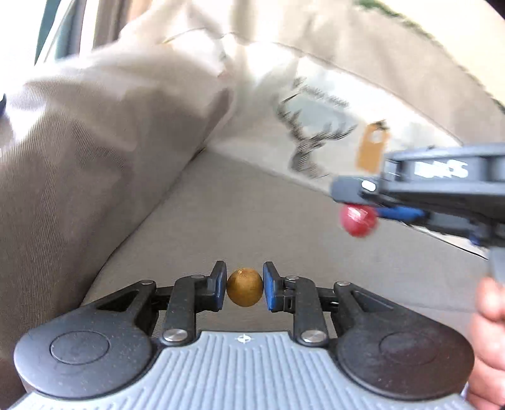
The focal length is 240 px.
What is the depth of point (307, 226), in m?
0.339
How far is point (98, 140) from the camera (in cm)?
13.0
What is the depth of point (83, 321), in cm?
5.7
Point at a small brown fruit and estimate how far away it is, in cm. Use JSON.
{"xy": [245, 288], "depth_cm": 12.6}
